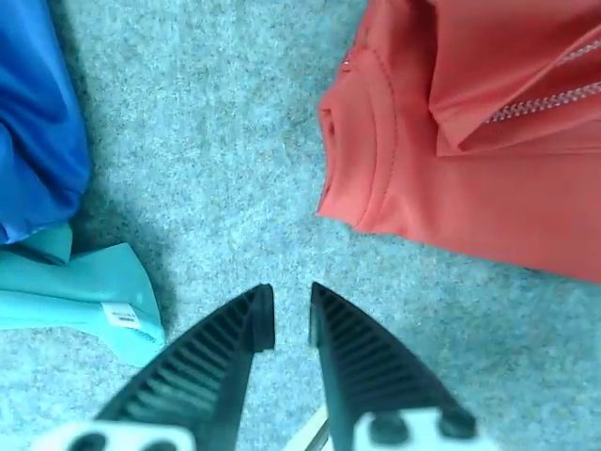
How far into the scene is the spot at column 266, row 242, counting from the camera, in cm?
approximately 20.5 centimeters

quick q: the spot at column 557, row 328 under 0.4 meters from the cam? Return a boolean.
true

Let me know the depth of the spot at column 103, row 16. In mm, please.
approximately 174 millimeters

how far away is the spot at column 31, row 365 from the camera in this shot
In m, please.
approximately 0.229 meters

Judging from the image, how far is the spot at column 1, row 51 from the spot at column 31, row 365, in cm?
approximately 15.9 centimeters

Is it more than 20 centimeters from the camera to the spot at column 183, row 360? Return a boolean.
false

